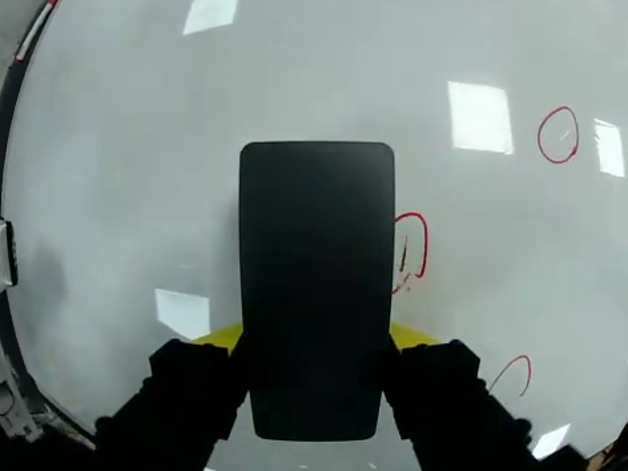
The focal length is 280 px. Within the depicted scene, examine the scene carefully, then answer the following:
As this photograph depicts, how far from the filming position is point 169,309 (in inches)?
5.74

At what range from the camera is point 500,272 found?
122mm

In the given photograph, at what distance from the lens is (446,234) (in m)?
0.124

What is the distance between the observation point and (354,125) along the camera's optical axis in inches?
4.96

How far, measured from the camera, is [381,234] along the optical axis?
0.275 feet

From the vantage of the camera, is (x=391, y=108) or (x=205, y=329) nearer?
(x=391, y=108)

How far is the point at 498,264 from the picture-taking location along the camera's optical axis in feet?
0.399

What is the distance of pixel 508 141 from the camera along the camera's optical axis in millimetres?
116

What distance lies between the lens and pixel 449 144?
0.397 feet

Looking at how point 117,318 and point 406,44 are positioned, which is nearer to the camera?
point 406,44

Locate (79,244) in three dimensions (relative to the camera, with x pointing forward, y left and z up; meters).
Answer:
(0.153, 0.173, -0.009)

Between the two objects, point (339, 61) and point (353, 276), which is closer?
point (353, 276)

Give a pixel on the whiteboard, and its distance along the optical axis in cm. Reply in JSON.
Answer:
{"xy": [198, 100], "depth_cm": 13.5}

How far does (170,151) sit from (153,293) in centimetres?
8.5

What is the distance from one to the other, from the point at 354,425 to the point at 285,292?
0.064 m

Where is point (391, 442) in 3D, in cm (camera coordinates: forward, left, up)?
(13.6, -4.9, -13.1)

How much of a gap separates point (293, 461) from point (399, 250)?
158 mm

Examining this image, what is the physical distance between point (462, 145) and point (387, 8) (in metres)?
0.091

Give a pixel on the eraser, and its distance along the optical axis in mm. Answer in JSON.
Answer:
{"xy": [315, 286], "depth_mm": 86}
